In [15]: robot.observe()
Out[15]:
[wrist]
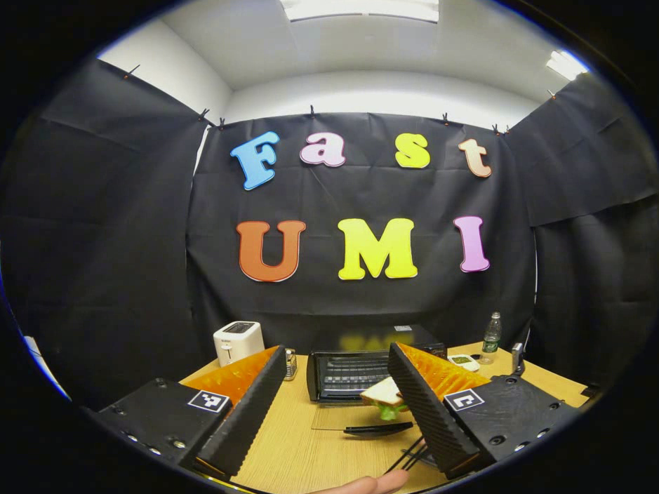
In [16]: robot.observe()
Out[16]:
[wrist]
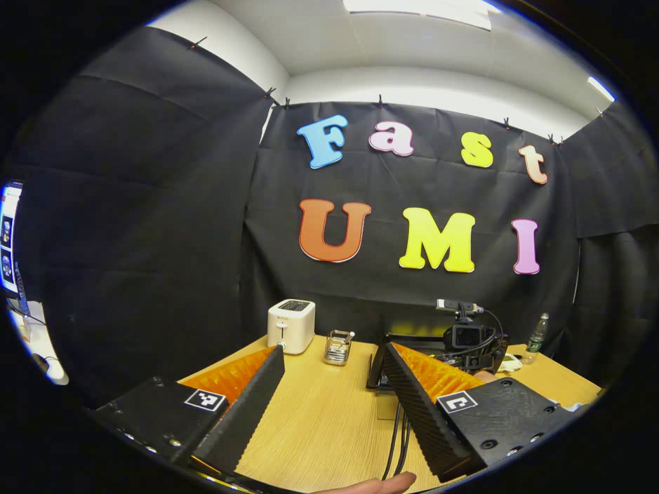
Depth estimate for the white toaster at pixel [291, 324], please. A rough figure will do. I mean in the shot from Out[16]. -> The white toaster at pixel [291, 324] appears at a camera distance of 60 centimeters.
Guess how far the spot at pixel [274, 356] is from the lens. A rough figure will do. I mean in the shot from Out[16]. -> The estimated depth of the spot at pixel [274, 356] from the camera is 12 centimeters.
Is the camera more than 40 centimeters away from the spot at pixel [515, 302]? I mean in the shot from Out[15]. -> yes
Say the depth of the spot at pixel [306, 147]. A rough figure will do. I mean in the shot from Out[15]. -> From where the picture was taken, the spot at pixel [306, 147] is about 104 centimeters away.
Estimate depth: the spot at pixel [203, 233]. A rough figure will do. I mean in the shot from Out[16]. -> The z-distance from the camera to the spot at pixel [203, 233] is 77 centimeters.
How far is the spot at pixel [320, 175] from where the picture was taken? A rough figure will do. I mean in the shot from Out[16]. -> The distance between the camera and the spot at pixel [320, 175] comes out to 100 centimeters.
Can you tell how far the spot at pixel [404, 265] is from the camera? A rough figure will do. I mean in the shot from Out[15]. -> The camera is separated from the spot at pixel [404, 265] by 91 centimeters.
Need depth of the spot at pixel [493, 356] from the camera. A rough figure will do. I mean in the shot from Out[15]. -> The z-distance from the camera to the spot at pixel [493, 356] is 49 centimeters.
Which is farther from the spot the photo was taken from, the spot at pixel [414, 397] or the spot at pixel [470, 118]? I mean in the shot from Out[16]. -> Of the spot at pixel [414, 397] and the spot at pixel [470, 118], the one sitting further away is the spot at pixel [470, 118].
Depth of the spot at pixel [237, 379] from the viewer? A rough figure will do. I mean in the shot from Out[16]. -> From where the picture was taken, the spot at pixel [237, 379] is about 9 centimeters away.
